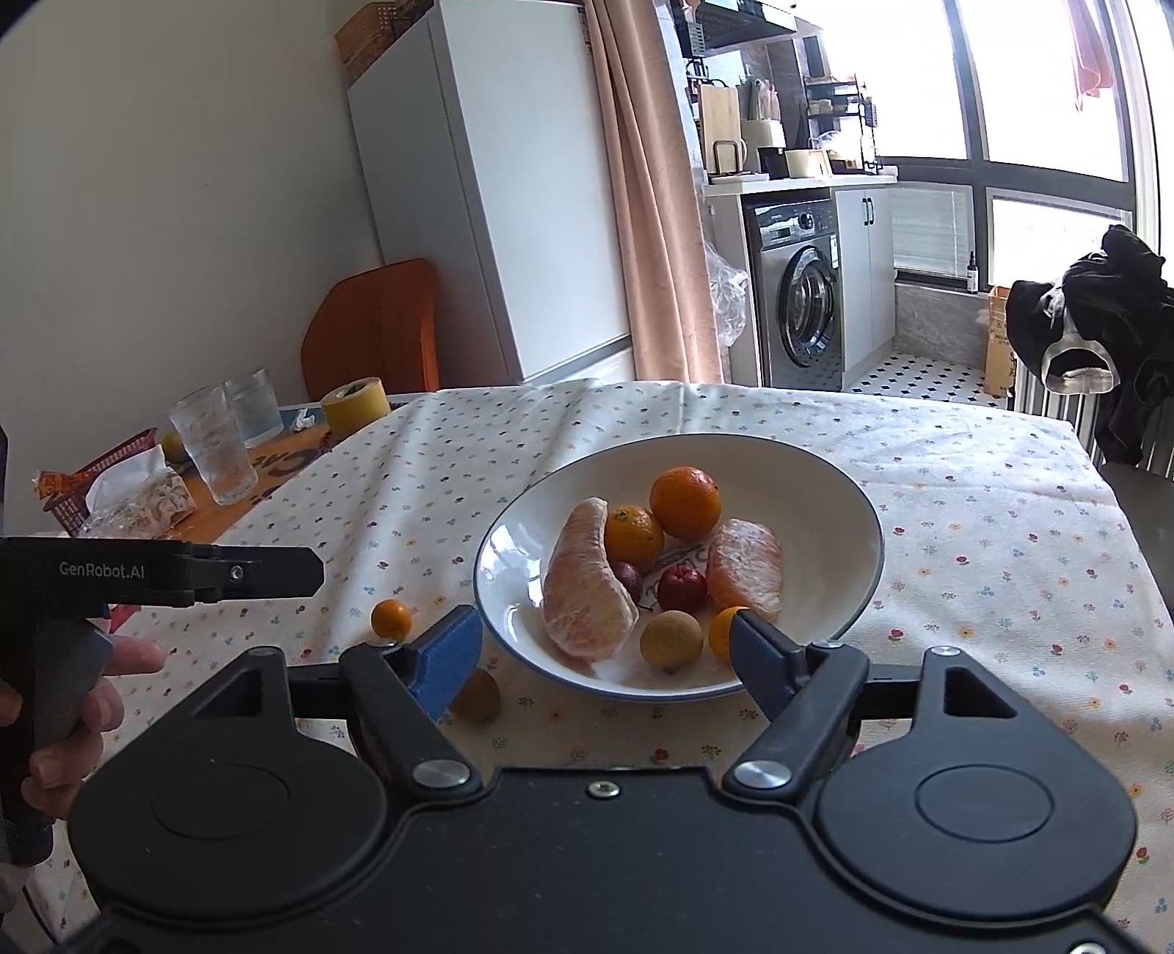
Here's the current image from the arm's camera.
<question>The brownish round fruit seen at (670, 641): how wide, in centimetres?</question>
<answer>2.8cm</answer>
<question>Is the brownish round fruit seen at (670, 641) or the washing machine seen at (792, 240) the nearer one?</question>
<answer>the brownish round fruit</answer>
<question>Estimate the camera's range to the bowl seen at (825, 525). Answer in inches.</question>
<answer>10.9in</answer>
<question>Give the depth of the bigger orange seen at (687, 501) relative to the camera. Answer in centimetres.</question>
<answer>29.7cm</answer>
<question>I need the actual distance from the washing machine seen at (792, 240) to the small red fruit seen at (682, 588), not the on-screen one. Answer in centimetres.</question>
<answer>172.5cm</answer>
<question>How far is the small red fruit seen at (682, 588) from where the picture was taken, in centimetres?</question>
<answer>26.0cm</answer>
